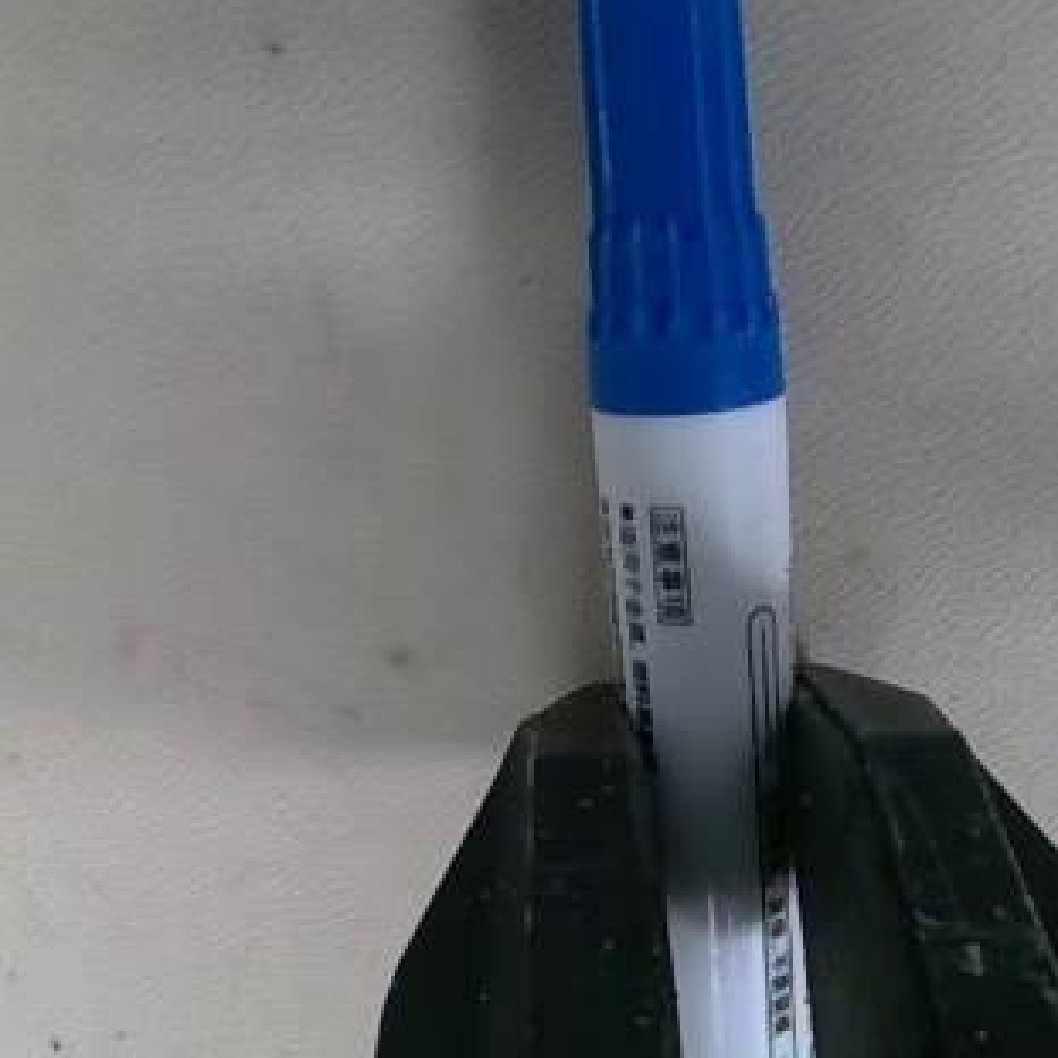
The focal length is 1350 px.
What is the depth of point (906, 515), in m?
0.103
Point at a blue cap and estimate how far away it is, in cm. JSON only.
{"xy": [682, 321], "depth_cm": 8.4}
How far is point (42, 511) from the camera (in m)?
0.109
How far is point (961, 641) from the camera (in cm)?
10.6
